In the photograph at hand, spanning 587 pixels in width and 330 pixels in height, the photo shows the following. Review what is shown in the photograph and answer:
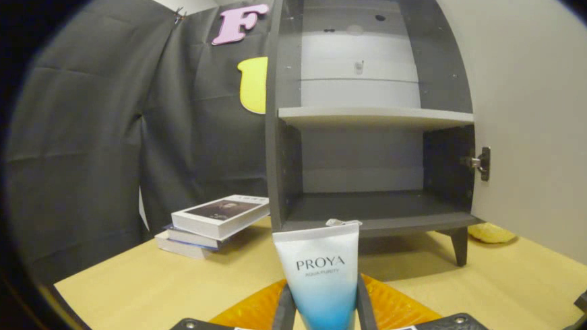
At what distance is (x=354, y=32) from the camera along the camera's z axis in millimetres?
222

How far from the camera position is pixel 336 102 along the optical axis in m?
0.225

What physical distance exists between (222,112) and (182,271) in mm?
276

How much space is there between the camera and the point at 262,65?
0.329 meters

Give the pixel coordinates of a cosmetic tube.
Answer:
(321, 285)

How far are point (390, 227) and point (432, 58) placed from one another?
0.646 feet

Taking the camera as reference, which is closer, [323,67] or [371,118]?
[371,118]

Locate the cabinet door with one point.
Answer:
[540,116]

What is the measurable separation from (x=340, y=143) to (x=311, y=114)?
0.350 feet

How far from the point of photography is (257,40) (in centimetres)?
34.1

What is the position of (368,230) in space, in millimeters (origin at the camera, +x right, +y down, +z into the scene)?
(45, 46, 120)

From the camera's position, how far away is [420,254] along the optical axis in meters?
0.161

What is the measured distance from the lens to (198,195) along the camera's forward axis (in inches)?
13.77

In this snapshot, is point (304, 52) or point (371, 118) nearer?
point (371, 118)

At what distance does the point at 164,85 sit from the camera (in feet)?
1.139

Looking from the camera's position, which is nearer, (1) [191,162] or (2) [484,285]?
(2) [484,285]

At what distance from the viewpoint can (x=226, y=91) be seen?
1.109 feet

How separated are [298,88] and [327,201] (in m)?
0.131

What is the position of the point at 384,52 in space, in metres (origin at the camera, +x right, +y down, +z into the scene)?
(0.106, -0.161, 0.216)
